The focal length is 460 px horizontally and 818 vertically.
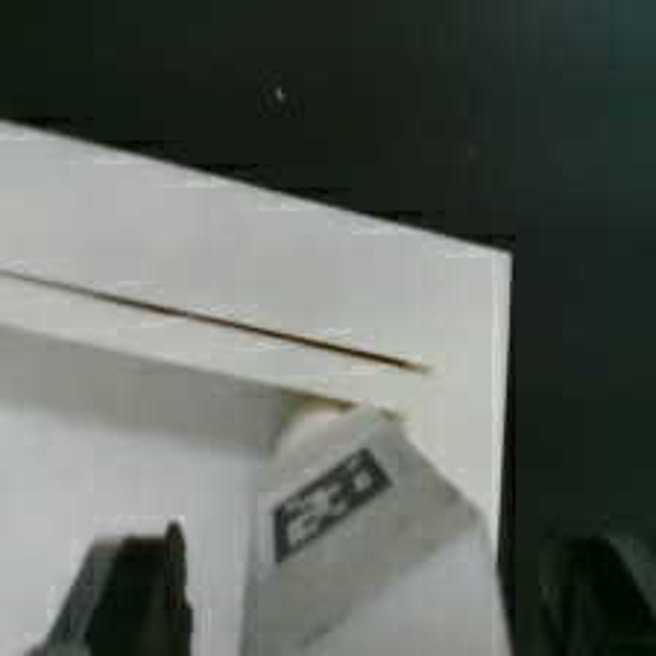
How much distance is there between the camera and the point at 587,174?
0.519 feet

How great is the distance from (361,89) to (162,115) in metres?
0.062

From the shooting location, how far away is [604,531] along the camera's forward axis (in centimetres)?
15.8

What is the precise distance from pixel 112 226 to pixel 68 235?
0.40 inches

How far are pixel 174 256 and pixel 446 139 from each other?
8.9 centimetres

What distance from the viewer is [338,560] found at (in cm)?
6.4

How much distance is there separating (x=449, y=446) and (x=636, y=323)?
8.5cm

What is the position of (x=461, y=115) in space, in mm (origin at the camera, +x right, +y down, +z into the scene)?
(43, -39, 153)

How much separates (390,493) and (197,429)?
0.084m

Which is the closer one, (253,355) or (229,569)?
(253,355)

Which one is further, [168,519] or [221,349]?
[168,519]

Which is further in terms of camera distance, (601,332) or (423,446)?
(601,332)

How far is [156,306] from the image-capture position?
114mm

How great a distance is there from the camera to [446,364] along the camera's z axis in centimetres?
12.2

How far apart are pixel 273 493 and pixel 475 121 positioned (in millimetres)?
101

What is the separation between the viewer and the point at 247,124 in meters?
0.145

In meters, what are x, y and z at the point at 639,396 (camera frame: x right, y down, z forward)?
(0.106, 0.014, 0.160)

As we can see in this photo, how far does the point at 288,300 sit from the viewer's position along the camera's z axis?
4.61 inches

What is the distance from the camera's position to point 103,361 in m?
0.137

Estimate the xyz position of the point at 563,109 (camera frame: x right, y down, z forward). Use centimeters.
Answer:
(7.8, -4.1, 15.7)

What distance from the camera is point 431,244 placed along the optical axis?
0.122m
